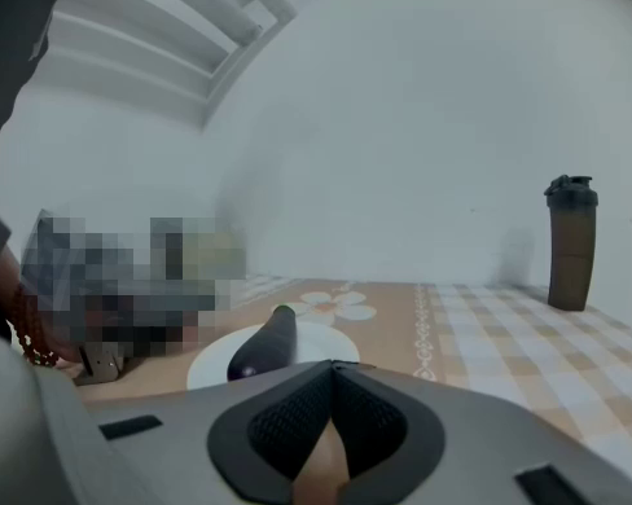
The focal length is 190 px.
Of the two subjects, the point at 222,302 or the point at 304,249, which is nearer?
the point at 222,302

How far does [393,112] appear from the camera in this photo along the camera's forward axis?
428 mm

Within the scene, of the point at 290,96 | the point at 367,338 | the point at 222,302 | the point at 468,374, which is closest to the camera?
the point at 468,374

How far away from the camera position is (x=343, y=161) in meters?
0.500

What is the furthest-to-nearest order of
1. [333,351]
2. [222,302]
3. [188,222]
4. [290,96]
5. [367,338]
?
[188,222]
[290,96]
[222,302]
[367,338]
[333,351]

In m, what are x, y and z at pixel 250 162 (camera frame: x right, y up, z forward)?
(-0.232, 0.318, 0.653)

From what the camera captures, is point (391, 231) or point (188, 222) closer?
point (391, 231)

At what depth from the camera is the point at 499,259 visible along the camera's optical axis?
0.342m

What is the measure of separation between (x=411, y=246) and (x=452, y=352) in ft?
1.059

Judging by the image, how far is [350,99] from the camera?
0.475 metres

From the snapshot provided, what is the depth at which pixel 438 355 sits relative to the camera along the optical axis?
15.4 cm

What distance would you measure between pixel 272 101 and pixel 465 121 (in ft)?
1.975

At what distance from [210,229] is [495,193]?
0.795m

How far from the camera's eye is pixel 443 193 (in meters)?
0.394

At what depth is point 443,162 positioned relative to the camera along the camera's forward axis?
38.7cm

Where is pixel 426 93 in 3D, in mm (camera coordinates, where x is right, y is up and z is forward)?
(271, 413, 382)

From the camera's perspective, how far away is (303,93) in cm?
54.2

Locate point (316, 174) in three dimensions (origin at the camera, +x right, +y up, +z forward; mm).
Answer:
(0, 223, 540)

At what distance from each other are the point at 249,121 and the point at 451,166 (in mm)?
686

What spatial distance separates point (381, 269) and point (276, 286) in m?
0.272

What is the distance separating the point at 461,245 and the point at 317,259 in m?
0.375

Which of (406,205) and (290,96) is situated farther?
(290,96)

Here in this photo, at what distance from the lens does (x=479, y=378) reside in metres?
0.109
